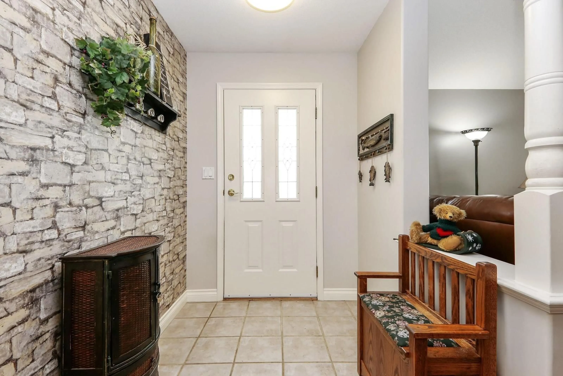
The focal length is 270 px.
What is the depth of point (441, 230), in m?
1.432
